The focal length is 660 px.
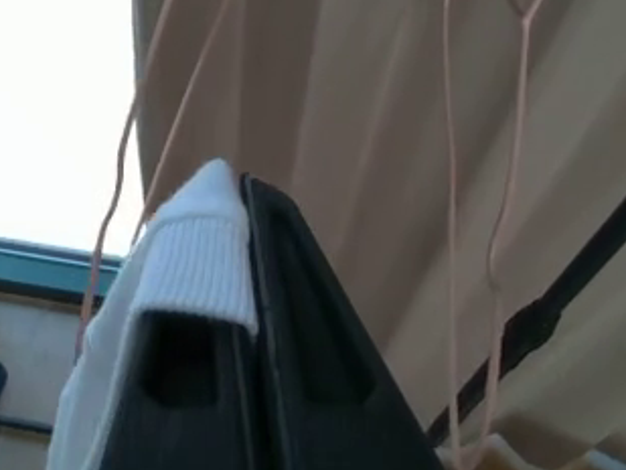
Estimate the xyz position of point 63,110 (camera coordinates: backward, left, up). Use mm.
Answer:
(-1049, 421, 213)

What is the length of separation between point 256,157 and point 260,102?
0.092m

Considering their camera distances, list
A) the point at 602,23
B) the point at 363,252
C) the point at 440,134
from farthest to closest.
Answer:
the point at 363,252 > the point at 440,134 > the point at 602,23

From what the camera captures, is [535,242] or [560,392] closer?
[535,242]

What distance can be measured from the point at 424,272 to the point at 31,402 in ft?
2.764

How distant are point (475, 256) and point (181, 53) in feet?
1.483

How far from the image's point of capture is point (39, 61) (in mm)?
969

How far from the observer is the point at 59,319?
4.504ft

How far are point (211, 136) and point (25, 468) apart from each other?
83.4 cm

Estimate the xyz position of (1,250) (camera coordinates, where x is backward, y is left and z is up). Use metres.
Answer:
(-1.372, 0.701, -0.035)

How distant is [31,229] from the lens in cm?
134.3

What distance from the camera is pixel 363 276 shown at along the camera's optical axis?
0.971 meters

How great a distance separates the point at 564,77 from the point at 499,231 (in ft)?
0.723

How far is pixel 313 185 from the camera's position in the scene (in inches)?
30.98

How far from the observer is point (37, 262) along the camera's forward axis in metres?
1.371

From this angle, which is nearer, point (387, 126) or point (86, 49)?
point (387, 126)

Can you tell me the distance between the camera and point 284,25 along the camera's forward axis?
0.622 meters

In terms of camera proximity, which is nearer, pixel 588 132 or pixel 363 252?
pixel 588 132

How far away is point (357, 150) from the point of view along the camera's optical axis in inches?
29.30

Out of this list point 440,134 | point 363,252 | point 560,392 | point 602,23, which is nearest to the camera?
point 602,23

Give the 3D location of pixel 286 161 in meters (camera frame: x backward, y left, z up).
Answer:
(-0.770, 0.033, 0.087)

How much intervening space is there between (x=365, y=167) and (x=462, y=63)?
0.539 ft

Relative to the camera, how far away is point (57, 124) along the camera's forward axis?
108.1 centimetres
